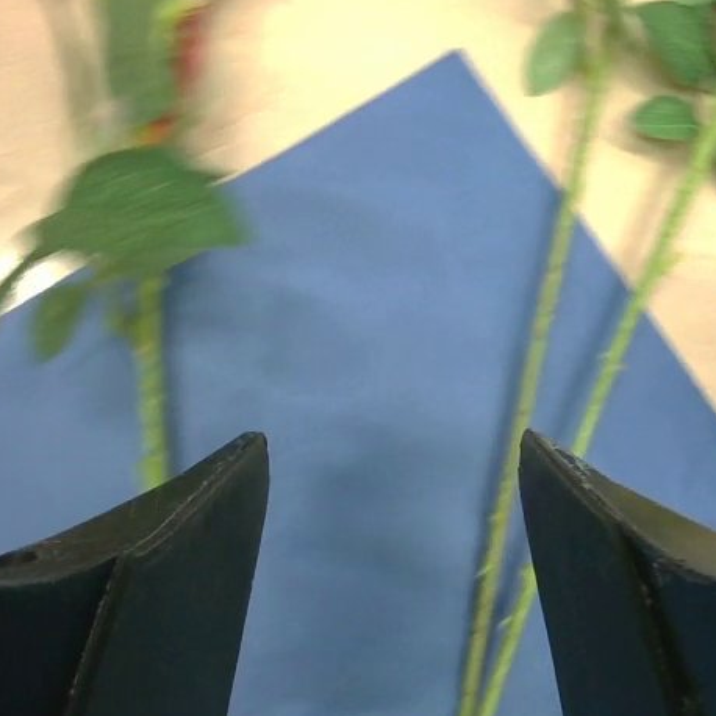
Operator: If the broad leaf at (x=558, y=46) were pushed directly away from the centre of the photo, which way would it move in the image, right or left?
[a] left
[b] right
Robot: b
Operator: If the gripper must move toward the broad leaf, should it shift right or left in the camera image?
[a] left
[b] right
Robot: b
